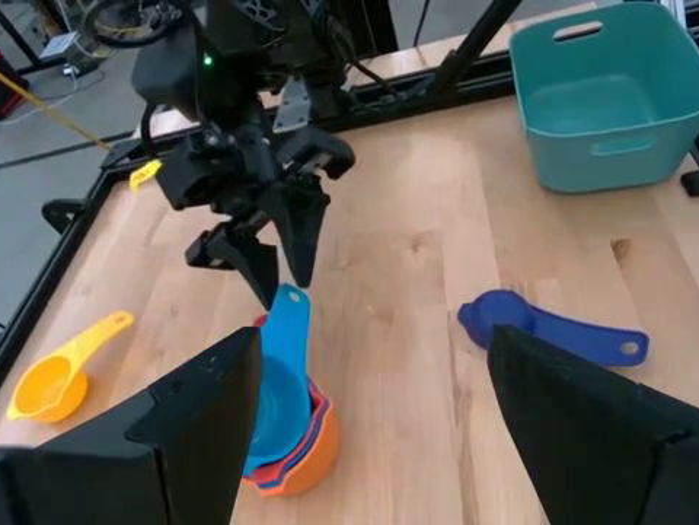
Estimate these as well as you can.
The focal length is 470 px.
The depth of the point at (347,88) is 66.6 centimeters.
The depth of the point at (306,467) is 31.5 centimeters.
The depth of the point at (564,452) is 7.8 centimeters.
